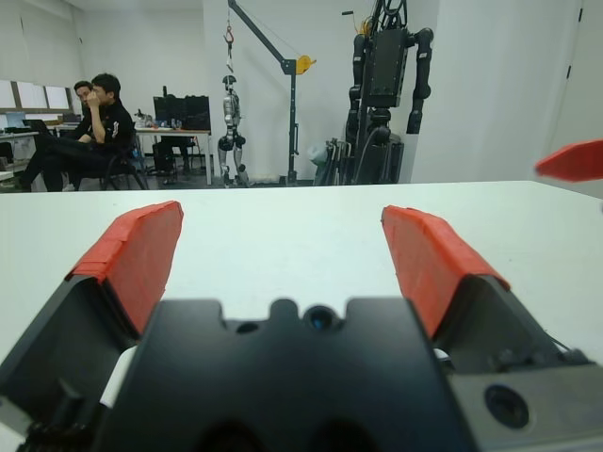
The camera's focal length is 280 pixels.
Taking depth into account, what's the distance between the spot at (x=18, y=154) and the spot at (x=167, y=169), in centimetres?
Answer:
165.2cm
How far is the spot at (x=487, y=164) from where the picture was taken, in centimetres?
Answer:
265.0cm
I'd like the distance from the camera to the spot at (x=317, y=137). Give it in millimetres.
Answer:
3368mm
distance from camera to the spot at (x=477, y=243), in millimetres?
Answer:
406mm
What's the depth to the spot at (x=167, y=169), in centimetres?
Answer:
386.0cm
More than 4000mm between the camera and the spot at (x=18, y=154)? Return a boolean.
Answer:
False
